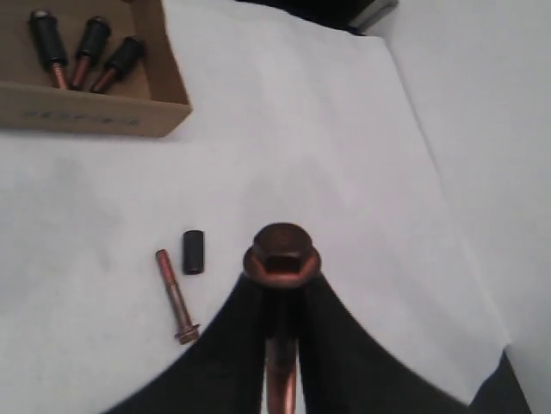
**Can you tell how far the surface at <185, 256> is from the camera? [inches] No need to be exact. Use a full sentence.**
Measured from the camera, the surface at <185, 256> is 14 inches away.

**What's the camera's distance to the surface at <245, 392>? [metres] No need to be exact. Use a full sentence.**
The surface at <245, 392> sits 0.06 metres from the camera.

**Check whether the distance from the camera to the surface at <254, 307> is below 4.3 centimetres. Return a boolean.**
False

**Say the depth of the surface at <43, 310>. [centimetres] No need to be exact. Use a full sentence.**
The z-distance from the camera to the surface at <43, 310> is 28 centimetres.

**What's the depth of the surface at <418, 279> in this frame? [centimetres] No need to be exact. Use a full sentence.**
Measured from the camera, the surface at <418, 279> is 60 centimetres away.

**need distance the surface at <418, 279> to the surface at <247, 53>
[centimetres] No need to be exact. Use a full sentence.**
A straight line from the surface at <418, 279> to the surface at <247, 53> would be 38 centimetres long.

